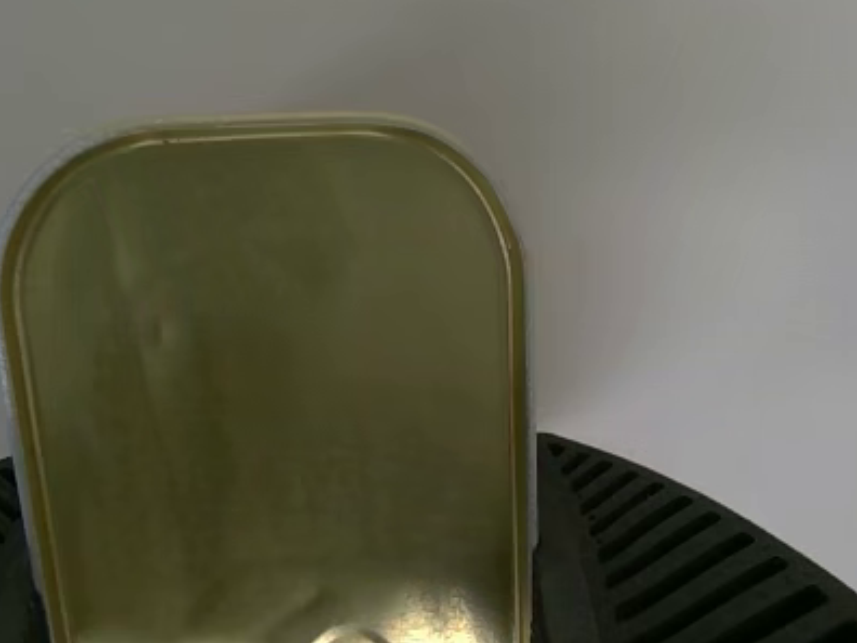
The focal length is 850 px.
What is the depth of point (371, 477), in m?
0.090
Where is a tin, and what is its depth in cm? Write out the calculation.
Location: (265, 364)
Opposite edges: (29, 537), (524, 514)
Size in pixels = sqrt((524 - 29)**2 + (537 - 514)**2) = 496 px
Actual size ~ 5.2 cm
Depth = focal length * actual size / size in pixels = 850 * 5.2 / 496 = 8.9 cm
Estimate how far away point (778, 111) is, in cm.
14.1
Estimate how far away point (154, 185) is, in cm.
8.3
